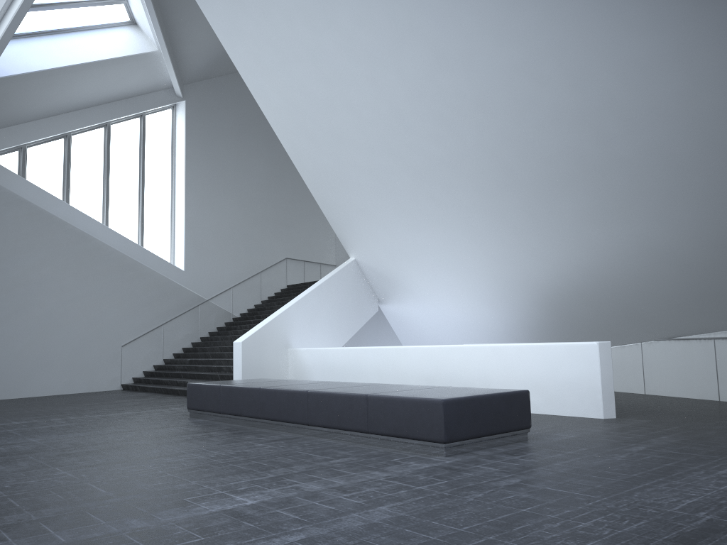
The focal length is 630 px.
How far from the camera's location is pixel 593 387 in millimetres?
9076

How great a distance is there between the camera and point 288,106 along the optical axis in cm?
1424

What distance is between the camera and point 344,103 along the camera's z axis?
1279cm

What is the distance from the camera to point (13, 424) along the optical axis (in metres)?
10.2

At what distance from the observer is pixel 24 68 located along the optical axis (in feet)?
49.3

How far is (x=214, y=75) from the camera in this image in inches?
888

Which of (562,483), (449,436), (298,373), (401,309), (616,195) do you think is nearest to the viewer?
(562,483)

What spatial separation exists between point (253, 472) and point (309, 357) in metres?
8.74

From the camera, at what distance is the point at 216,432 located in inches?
335

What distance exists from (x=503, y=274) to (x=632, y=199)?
4583 millimetres

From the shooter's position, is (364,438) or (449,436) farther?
(364,438)

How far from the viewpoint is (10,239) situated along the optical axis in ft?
52.9

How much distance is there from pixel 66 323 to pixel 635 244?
1442 centimetres

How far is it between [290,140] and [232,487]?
11512 mm

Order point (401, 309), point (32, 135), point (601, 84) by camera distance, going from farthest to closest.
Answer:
point (401, 309) → point (32, 135) → point (601, 84)

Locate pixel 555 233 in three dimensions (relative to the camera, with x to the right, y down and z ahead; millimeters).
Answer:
(3604, -739, 11815)

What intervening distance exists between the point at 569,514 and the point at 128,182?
18698 mm

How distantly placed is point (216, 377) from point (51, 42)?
9466 mm

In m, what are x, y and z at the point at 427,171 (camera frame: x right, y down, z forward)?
(1.30, -2.07, 12.86)

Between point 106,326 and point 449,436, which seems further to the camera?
point 106,326

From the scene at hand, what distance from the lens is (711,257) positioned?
9854 mm

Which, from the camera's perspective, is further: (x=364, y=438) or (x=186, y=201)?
(x=186, y=201)

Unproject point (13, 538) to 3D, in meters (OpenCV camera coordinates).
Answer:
(-2.15, 1.63, 3.86)
